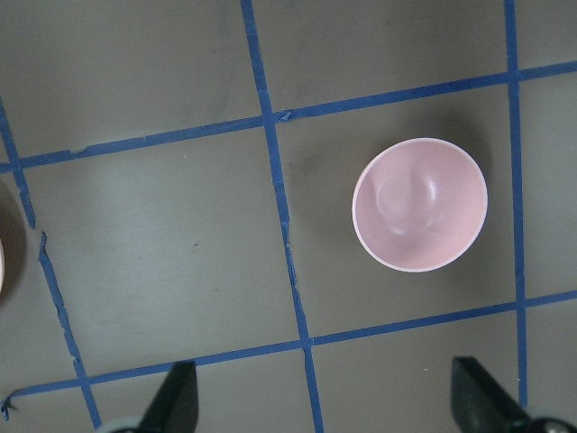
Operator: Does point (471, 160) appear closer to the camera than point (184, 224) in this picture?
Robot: yep
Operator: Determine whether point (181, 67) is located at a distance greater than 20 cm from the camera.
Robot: yep
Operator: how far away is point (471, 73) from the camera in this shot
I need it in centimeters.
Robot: 39.2 cm
